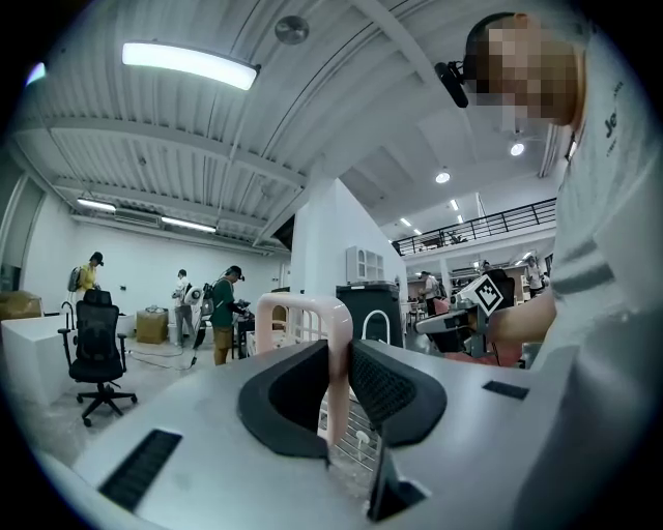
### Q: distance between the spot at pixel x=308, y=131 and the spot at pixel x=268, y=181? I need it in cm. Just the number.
104.4

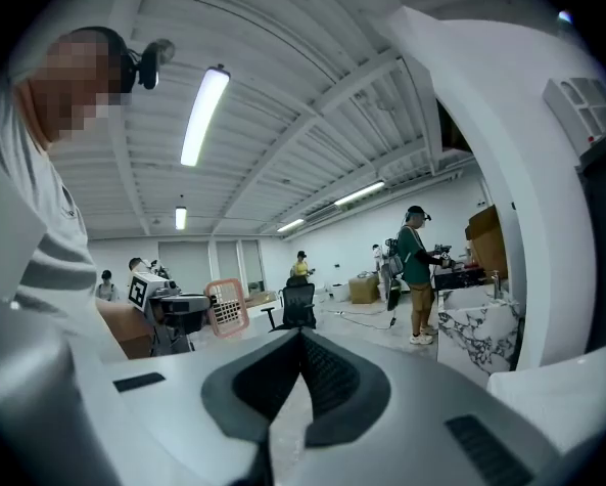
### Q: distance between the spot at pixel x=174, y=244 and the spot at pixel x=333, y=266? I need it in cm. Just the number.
500.1

